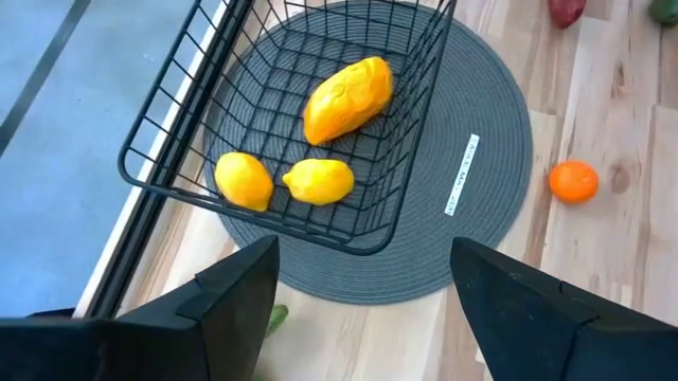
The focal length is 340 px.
Input: Tell me which way, left or right, the TCP should go for the small yellow lemon near <241, 175>.
1. right
2. left
Output: 2
Input: How far are the fingers' ends from the small white label near <464, 167>?
1. 0.15 m
2. 0.30 m
Output: 2
Input: Give the along-axis distance from the fingertip plane to the small yellow lemon near <241, 175>.
1. 0.05 m
2. 0.03 m
3. 0.11 m
4. 0.23 m
Output: 4
